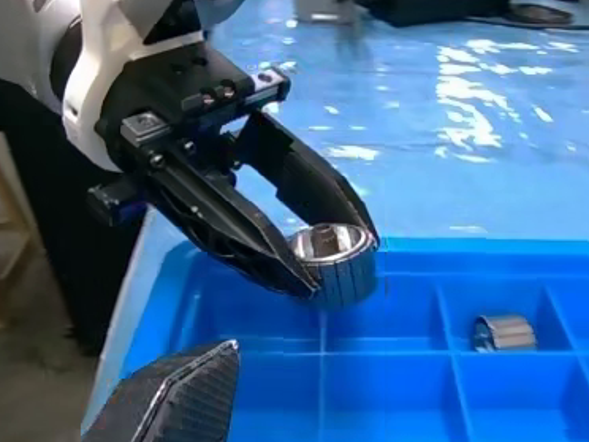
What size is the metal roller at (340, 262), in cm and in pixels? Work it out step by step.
True size ≈ 3.2 cm
Opposite edges: (325, 224), (355, 301)
Apparent size = sqrt((355 - 325)^2 + (301 - 224)^2) = 83 px
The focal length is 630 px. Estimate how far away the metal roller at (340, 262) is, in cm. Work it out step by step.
Distance from the camera = focal length * true size / apparent size = 630 * 3.2 / 83 = 24.3 cm
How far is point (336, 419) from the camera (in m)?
0.26
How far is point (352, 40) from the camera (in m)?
0.78
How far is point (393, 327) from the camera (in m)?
0.29
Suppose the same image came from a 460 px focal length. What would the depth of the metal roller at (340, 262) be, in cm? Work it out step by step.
Distance from the camera = focal length * true size / apparent size = 460 * 3.2 / 83 = 17.7 cm
